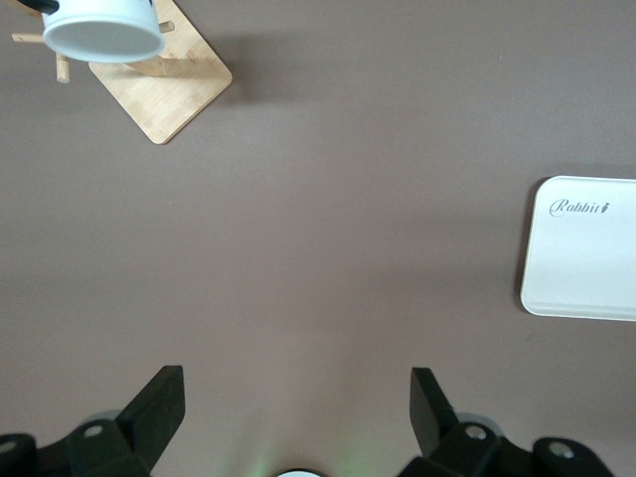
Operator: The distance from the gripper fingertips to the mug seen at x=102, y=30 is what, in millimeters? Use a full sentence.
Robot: The straight-line distance between the gripper tips and the mug seen at x=102, y=30 is 333 millimeters.
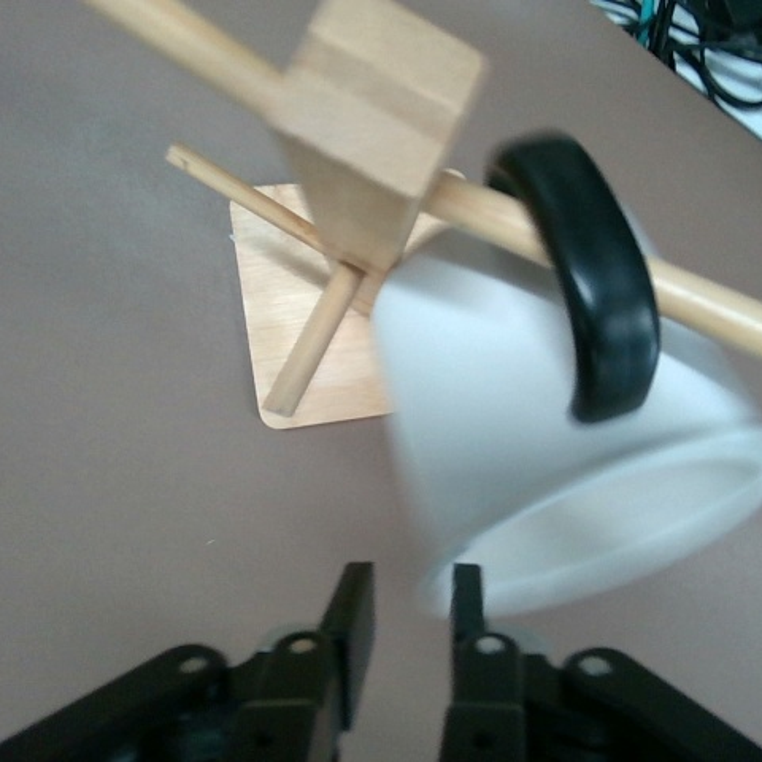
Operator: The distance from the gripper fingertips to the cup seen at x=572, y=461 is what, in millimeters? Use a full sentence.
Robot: The straight-line distance between the gripper tips and the cup seen at x=572, y=461 is 64 millimeters.
